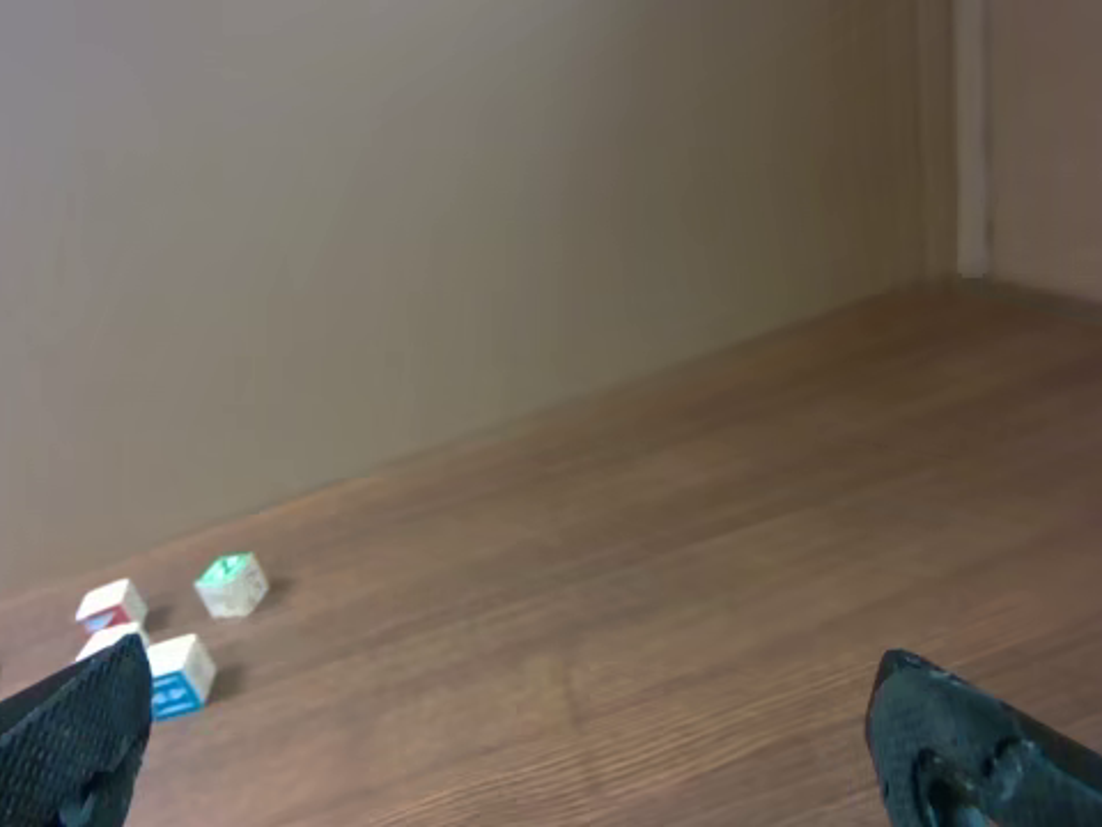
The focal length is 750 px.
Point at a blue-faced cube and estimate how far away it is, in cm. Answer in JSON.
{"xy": [182, 665], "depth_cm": 41.1}
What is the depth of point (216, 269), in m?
0.552
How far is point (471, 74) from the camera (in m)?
0.542
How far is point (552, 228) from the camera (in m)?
0.593
